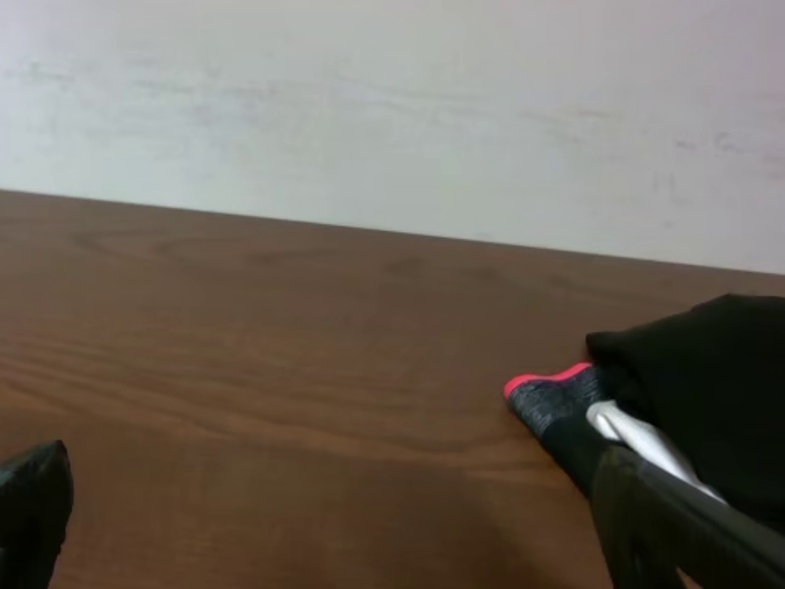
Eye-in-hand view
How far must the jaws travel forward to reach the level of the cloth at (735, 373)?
185 mm from the fingertips.
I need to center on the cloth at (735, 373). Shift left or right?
Confirmed: right.
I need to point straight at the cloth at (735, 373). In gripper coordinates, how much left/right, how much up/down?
Move the gripper 230 mm to the right and 97 mm down.
